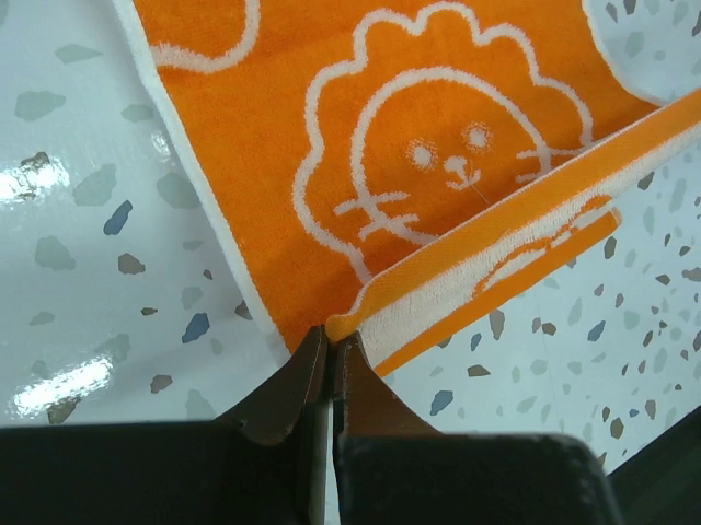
Let me know the depth of pixel column 216, row 25. Measure in centimeters. Answer in a sentence.
The depth is 17.2 centimetres.

Camera-to-pixel column 619, row 165 range? Measure in centimeters. Tell me briefly.
About 17.5 centimetres.

Which is at less depth: pixel column 567, row 398 or pixel column 341, row 181? Answer in a sentence.
Pixel column 341, row 181 is nearer the lens.

What's the camera depth reading for pixel column 92, row 53? Measure in centimeters. Tell me briefly.
Somewhere near 16.6 centimetres.

Find the distance between pixel column 619, row 165 and pixel column 216, row 25. Measure in centimeters. Tell me briefly.
approx 17.5 centimetres

Find the distance between pixel column 567, row 398 and pixel column 259, row 231. Measure in centimeters. Tell me briefly.
Close to 25.3 centimetres.

Looking at this photo, what's the depth of pixel column 259, row 231? Measure in centimeters. Tell me briefly.
18.1 centimetres from the camera.

